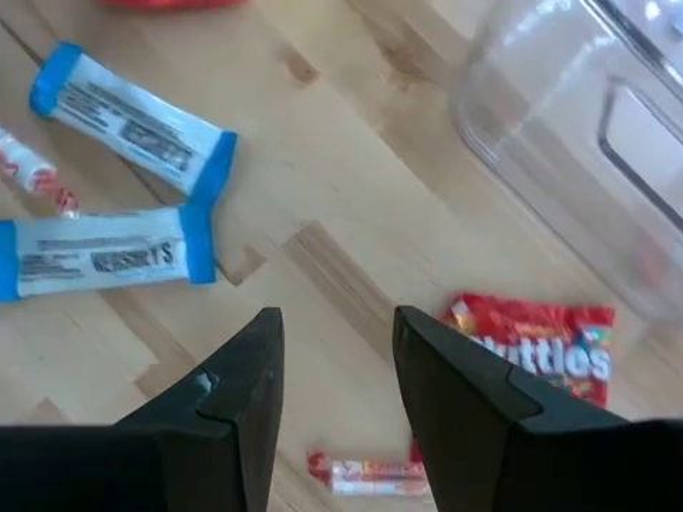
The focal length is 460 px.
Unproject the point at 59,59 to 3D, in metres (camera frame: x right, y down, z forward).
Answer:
(-0.117, -0.081, 0.181)

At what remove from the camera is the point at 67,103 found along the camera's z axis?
0.178m

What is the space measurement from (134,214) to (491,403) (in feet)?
0.509

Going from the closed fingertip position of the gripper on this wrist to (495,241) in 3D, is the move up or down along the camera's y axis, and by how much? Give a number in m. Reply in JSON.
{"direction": "up", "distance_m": 0.024}

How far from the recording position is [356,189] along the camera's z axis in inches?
7.65

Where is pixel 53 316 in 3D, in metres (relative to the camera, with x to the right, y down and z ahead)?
(-0.119, 0.025, 0.181)

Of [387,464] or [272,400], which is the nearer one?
[272,400]

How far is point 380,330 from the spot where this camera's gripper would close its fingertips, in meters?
0.083

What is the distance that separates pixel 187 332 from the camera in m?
0.185

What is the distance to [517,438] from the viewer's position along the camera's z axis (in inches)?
2.37

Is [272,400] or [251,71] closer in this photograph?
[272,400]

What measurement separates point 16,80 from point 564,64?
0.770 ft

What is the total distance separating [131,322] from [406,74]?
15.5 centimetres

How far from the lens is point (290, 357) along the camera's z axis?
18.8 centimetres

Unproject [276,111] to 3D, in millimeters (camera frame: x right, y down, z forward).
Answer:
(-28, -61, 194)

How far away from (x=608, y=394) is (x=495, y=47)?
0.152 m

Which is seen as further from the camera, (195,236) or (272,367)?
(195,236)

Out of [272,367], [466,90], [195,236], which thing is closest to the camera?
[272,367]

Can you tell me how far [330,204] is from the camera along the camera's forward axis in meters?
0.193

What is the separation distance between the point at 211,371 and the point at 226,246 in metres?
0.123

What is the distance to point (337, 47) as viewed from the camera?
19.8cm

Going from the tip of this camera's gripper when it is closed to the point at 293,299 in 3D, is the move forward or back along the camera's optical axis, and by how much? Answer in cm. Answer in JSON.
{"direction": "forward", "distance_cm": 7.9}

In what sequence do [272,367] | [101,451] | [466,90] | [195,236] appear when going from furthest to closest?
[466,90]
[195,236]
[272,367]
[101,451]

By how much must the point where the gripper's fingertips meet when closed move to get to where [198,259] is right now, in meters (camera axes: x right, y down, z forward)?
(-0.058, -0.016, 0.069)

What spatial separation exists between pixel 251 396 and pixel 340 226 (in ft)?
0.433

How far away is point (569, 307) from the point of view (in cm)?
19.2

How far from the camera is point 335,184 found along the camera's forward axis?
19.4 cm
